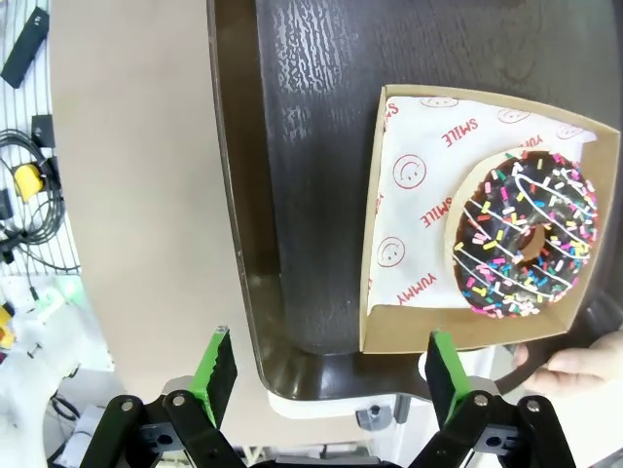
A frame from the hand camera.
How much farther off is the spot at pixel (237, 335) than the spot at pixel (116, 22)?
=> The spot at pixel (237, 335) is 16.1 centimetres farther back.
Q: distance between the spot at pixel (116, 22) and the spot at pixel (197, 113)?
=> Straight line: 16.1 centimetres.
What is the Euclidean distance between the spot at pixel (74, 63) and the spot at pixel (162, 117)?
=> About 14.9 centimetres.
depth of the spot at pixel (74, 63)
=> Approximately 32.4 centimetres.
What's the depth of the spot at pixel (197, 113) in this frame?
=> Roughly 36.3 centimetres.
How much distance separates the camera from the spot at pixel (162, 117)?
=> 36.1 centimetres or so.
depth from camera for the spot at pixel (75, 72)
=> It's about 32.9 centimetres away.
